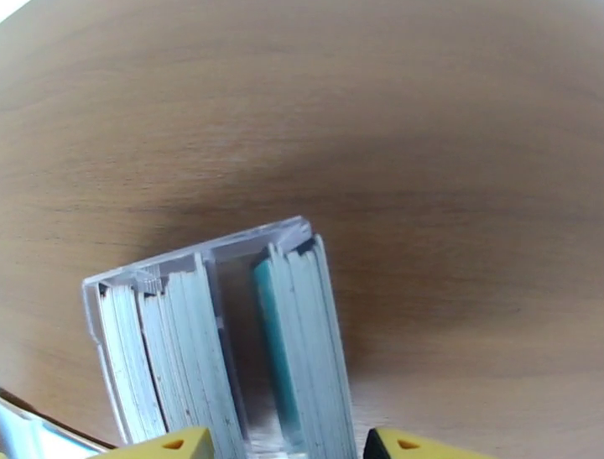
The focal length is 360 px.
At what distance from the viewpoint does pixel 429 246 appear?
154 mm

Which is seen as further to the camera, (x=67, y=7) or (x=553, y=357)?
(x=67, y=7)

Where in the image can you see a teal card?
(270, 340)

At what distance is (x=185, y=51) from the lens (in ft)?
0.60

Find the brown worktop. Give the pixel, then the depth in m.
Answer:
[392, 105], 0.164 m

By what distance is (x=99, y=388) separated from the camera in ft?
0.55

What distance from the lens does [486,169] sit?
0.507ft

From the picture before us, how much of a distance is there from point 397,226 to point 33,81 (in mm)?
300

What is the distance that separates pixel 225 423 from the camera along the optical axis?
93 millimetres

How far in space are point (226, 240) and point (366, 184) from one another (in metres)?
0.07

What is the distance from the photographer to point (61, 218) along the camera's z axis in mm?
183

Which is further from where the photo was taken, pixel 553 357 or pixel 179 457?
pixel 553 357

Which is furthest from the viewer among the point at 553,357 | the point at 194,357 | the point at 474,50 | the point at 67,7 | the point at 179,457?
the point at 67,7

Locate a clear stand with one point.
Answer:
[199, 259]

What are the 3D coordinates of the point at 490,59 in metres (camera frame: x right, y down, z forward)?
(0.106, -0.099, 0.160)

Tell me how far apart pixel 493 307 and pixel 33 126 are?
1.056 feet

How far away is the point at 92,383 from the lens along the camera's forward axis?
0.17 m

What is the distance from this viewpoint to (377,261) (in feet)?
0.51

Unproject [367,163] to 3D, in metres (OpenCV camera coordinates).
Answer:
(0.031, -0.031, 0.162)

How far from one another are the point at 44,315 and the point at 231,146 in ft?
0.54
